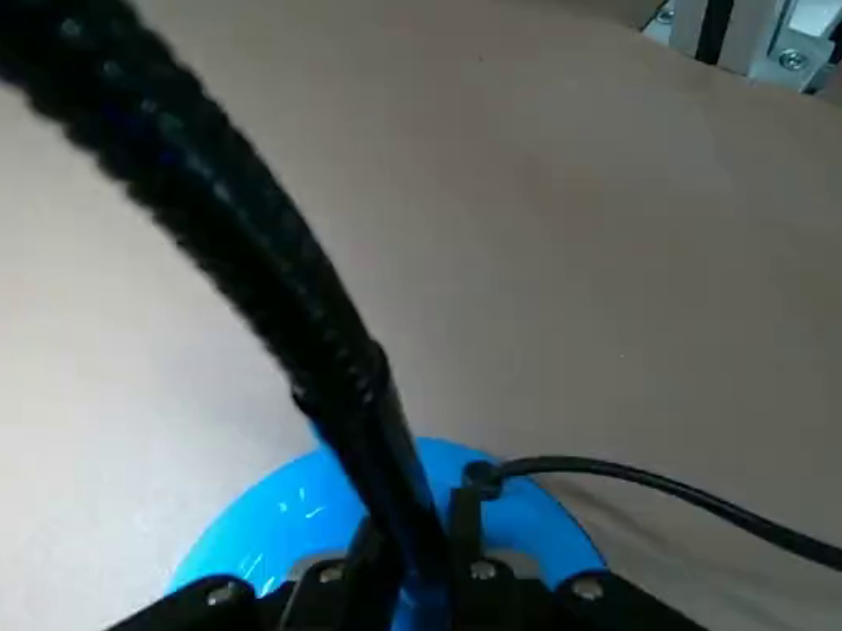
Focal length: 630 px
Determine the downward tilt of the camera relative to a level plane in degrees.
around 59 degrees
